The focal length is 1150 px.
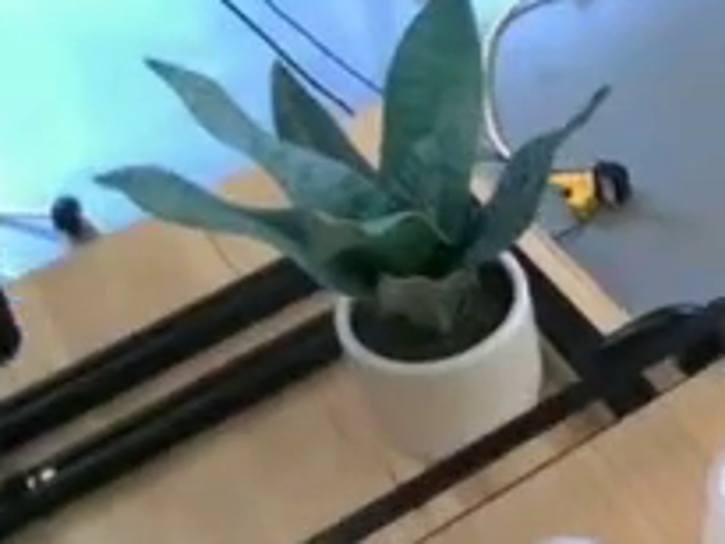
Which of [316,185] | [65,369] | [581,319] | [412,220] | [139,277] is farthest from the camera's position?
[139,277]

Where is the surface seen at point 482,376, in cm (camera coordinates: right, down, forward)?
(6.0, 5.2, 56.5)

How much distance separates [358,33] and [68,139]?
1.971 ft

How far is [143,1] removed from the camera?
105.05 inches

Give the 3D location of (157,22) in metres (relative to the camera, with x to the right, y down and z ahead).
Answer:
(-0.409, -0.512, 2.593)

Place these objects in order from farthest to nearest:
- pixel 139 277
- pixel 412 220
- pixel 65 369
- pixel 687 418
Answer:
pixel 139 277, pixel 65 369, pixel 412 220, pixel 687 418

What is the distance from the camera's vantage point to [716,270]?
1.79 meters

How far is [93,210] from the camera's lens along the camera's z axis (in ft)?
7.22

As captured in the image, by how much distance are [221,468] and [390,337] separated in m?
0.13

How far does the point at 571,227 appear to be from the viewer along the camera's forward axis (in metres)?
1.91

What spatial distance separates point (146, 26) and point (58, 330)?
6.423 ft

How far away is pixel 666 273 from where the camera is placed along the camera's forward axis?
180.6cm

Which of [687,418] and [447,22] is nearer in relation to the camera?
[687,418]

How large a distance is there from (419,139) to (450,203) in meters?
0.04

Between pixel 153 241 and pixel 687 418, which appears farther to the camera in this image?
pixel 153 241

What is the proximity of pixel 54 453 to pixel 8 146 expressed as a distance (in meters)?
1.82

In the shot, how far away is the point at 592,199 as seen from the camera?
1934mm

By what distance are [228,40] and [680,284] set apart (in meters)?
1.16

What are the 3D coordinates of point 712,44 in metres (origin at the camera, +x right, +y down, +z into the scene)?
(0.679, -0.443, 2.193)

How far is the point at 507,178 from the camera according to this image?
0.51 metres

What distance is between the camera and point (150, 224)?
2.573ft

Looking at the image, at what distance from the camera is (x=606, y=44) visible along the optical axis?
2262 mm

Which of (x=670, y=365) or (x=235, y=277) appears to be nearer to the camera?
(x=670, y=365)
